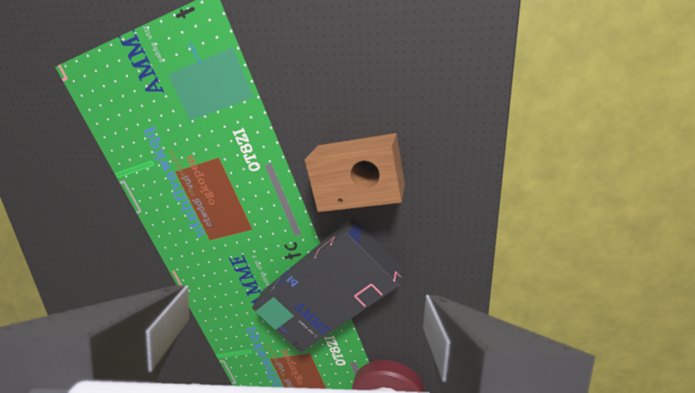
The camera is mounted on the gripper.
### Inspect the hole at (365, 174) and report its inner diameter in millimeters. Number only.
26

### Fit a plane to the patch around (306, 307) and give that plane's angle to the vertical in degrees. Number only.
90

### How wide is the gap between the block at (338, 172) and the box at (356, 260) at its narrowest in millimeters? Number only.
29

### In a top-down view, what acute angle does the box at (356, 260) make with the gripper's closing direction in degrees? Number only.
48

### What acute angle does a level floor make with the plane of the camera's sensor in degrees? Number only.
25

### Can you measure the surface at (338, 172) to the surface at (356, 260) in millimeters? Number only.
99

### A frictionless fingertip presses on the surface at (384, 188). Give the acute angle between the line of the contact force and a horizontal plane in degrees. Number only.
90

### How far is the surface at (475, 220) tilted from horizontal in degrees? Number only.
0

